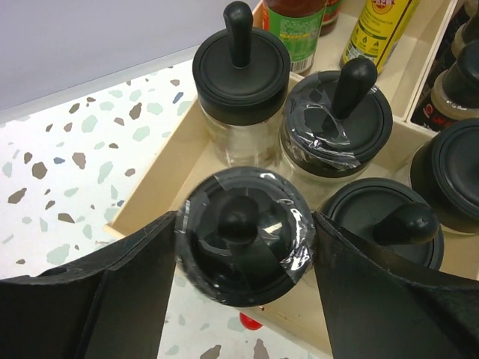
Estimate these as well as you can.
Say how far the tool tip is from the lid at (242,63).

9.4 cm

The black-lidded jar at (441,171) - right of the hand or not? Return a boolean.

true

What is the distance that the fingertips are from the tray at (187,160)?

12.6 cm

how far in front of the tool tip is the black-lidded jar at (441,171), along the approach

2.4 cm

